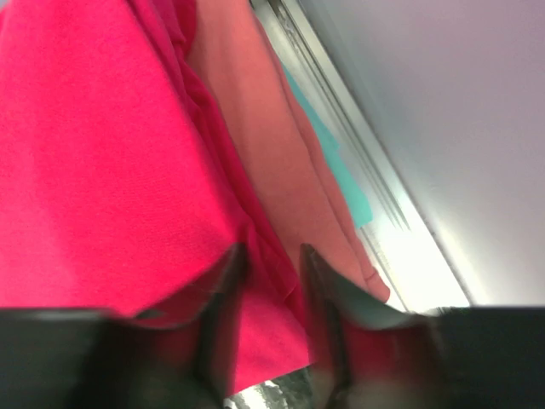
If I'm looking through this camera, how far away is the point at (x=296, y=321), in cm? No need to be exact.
15 centimeters
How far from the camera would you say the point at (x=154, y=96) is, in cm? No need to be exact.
15 centimeters
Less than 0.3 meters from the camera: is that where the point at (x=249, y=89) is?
yes
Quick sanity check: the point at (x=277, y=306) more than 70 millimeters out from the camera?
yes
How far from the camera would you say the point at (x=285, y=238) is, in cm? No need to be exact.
15 centimeters
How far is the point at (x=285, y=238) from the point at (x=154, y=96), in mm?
86 millimeters
